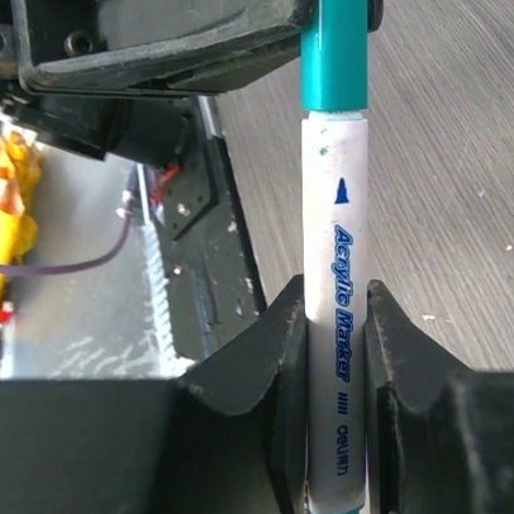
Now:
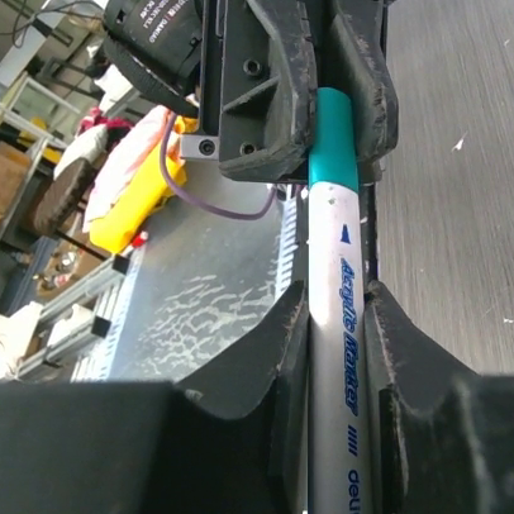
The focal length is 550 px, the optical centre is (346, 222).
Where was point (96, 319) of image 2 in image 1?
out of view
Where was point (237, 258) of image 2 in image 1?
[109, 310]
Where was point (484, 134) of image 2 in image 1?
hidden
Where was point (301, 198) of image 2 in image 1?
[157, 217]
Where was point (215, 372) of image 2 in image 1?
on the gripper
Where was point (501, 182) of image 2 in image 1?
[376, 138]
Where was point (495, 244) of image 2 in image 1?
[388, 220]
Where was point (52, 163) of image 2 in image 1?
out of view
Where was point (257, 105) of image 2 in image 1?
moved
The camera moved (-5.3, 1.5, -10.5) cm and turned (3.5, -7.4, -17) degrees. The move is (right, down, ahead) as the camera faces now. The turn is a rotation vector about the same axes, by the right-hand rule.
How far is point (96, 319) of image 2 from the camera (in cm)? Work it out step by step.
Match in image 1: out of view, so can't triangulate
Depth by eye ≈ 82.8 cm
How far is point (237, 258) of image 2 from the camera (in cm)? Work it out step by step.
Match in image 1: (109, 310)
Lens distortion: small
Without the rotation = (109, 310) rotated by (-3.5, 7.4, 17) degrees = (168, 279)
Parallax in x = 168 - 237 = -69 px
Pixels from centre = 168 - 346 = -178 px
Depth = (focal length × move right - pixels from centre × move ahead) / parallax = (550 × (-5.3) - (-178) × (-10.5)) / (-69) = (-2915 - 1869) / (-69) = -4784 / (-69) = 69.3 cm
